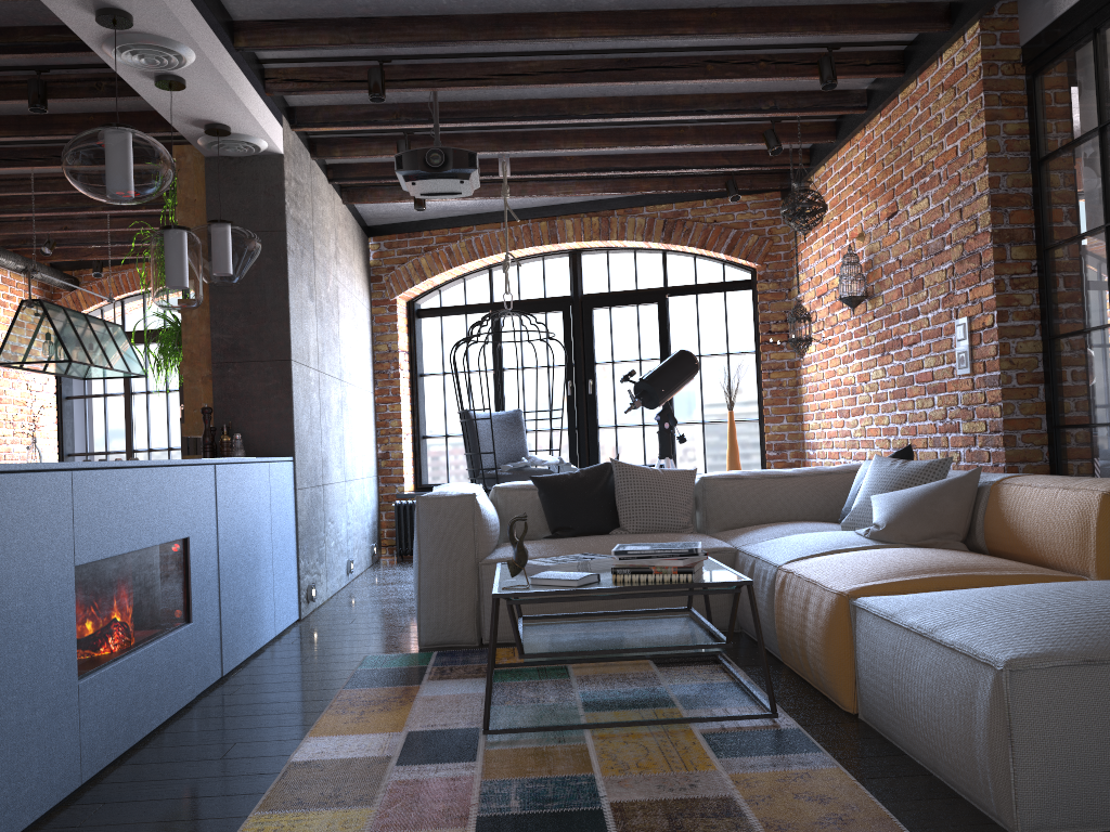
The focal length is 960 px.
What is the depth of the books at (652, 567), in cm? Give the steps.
Opposite edges: (612, 567), (703, 566)
Real span ≈ 28.0 cm
Span in the image = √((703 − 612)² + (567 − 566)²) = 91 px
Depth = focal length × real span / span in the image = 960 × 28.0 / 91 = 295.4 cm
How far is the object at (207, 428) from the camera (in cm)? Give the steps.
Opposite edges: (206, 404), (208, 458)
Real span ≈ 27.0 cm
Span in the image = √((208 − 206)² + (458 − 404)²) = 54 px
Depth = focal length × real span / span in the image = 960 × 27.0 / 54 = 480.0 cm
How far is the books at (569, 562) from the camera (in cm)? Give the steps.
Opposite edges: (527, 562), (613, 563)
Real span ≈ 29.3 cm
Span in the image = √((613 − 527)² + (563 − 562)²) = 86 px
Depth = focal length × real span / span in the image = 960 × 29.3 / 86 = 327.1 cm
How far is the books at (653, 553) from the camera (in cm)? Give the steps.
Opposite edges: (612, 552), (702, 550)
Real span ≈ 27.8 cm
Span in the image = √((702 − 612)² + (552 − 550)²) = 90 px
Depth = focal length × real span / span in the image = 960 × 27.8 / 90 = 296.5 cm
